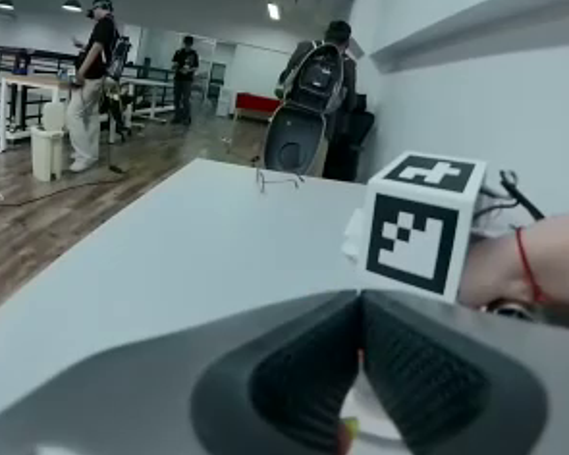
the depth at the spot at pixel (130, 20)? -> 3.61 meters
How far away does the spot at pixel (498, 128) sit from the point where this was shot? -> 0.82 meters
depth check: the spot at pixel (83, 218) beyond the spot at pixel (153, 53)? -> no
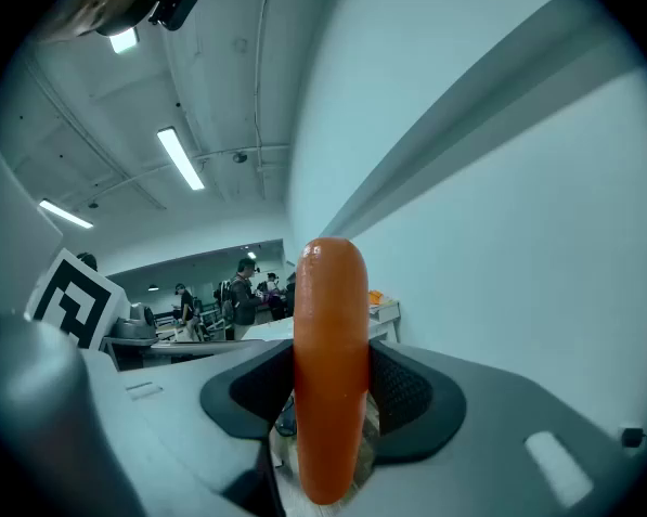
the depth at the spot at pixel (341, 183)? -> 0.97 meters
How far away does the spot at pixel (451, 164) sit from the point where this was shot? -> 0.46 meters
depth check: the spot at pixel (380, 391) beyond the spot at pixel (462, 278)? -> no
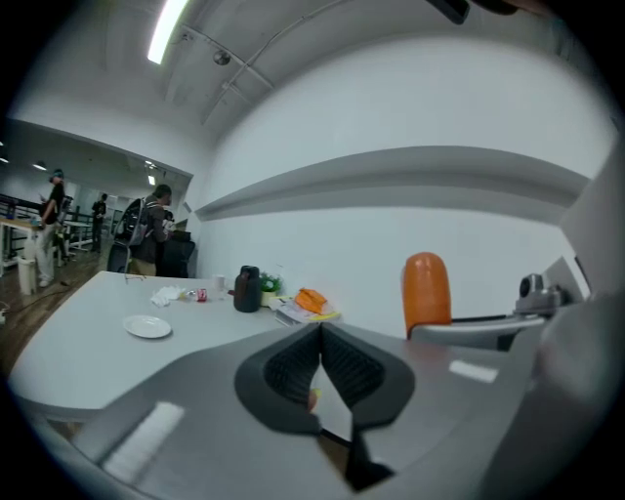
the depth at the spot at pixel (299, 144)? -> 0.71 meters
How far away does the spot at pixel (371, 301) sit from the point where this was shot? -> 0.55 meters
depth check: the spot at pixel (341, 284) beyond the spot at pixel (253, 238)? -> no
